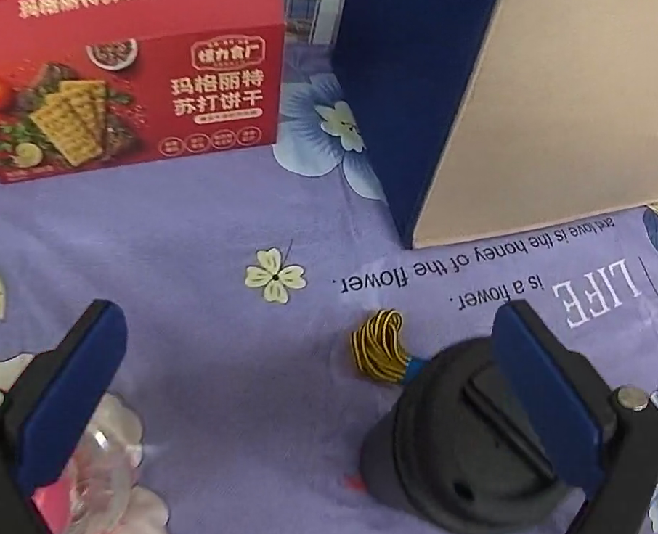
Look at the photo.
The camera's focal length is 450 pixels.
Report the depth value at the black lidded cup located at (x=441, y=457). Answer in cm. I'd say 13.5 centimeters.
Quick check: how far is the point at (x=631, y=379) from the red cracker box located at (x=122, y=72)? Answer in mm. ~446 millimeters
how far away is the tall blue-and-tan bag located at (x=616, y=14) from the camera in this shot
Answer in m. 0.193 meters or so.
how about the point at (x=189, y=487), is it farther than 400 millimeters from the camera Nope
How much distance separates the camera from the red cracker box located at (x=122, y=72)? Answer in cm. Roughly 24.8 centimeters from the viewpoint.
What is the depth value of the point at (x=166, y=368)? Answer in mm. It's about 259 millimeters away.
